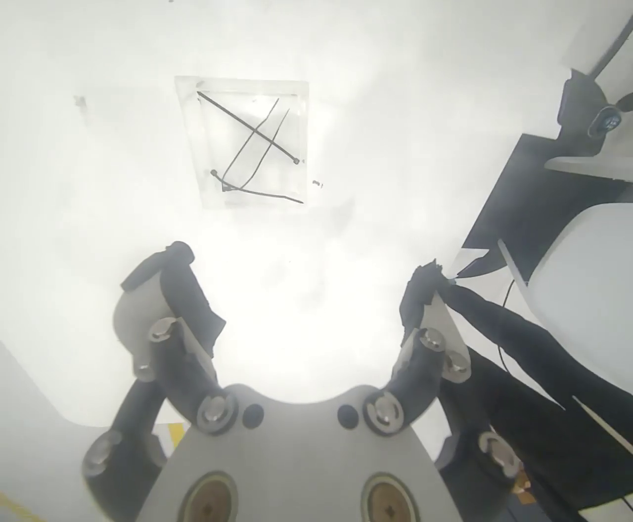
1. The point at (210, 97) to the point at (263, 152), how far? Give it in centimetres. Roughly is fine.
6 cm
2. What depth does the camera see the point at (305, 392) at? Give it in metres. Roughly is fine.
0.43 m
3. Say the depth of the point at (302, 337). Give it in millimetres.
354 mm
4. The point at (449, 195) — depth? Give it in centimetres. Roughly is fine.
26 cm
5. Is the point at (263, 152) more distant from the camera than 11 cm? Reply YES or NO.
YES
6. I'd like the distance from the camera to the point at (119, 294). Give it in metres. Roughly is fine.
0.28 m
